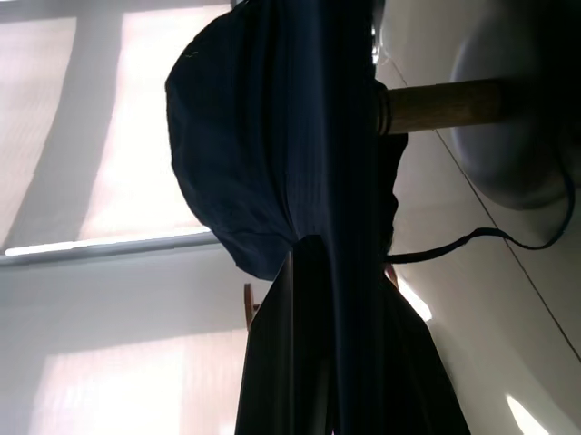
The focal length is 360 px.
dist the surface at x=245, y=367 to the hat stand near x=472, y=104? Measure in mm.
227 mm

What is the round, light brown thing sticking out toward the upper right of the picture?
It is a short wooden post.

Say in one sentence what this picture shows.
A black gripper reaches toward a dark navy, hat-like fabric item beside a wooden post, with bright window coverings behind.

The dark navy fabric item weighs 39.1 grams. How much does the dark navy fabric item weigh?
39.1 grams

How far is the hat stand near x=472, y=104 from where the picture was taken? Measure in mm.
227 mm

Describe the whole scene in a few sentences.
A dark navy fabric item that looks like a hat fills the upper middle, next to a short wooden post on a pale surface, with a thin dark cord trailing off to the right. Black gripper fingers reach in from the bottom. Bright, light-coloured window coverings glow on the left, and the view appears turned on its side.

